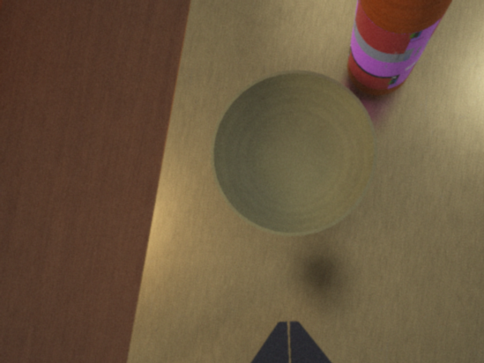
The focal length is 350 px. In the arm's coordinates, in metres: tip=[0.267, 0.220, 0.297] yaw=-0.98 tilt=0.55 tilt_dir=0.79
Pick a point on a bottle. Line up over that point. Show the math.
Bottle: pixel (390, 40)
Spot straight below the gripper: (308, 265)
Offset right in the picture: about 0.064 m
Offset up in the picture: about 0.164 m
Picture right, in the arm's axes = (cos(yaw), sin(yaw)) = (cos(-0.98), sin(-0.98)) = (0.557, -0.830)
Picture up, in the arm's axes = (-sin(yaw), cos(yaw)) = (0.830, 0.557)
Move = offset right * picture right + offset up * picture up = 0.064 * (0.557, -0.830) + 0.164 * (0.830, 0.557) = (0.172, 0.038) m
New position = tip + move = (0.267, 0.220) + (0.172, 0.038) = (0.439, 0.258) m
Distance to move = sqrt(0.172^2 + 0.038^2) = 0.176 m
Lined up to begin with (within 0.02 m)? 0.176 >= 0.02, so no
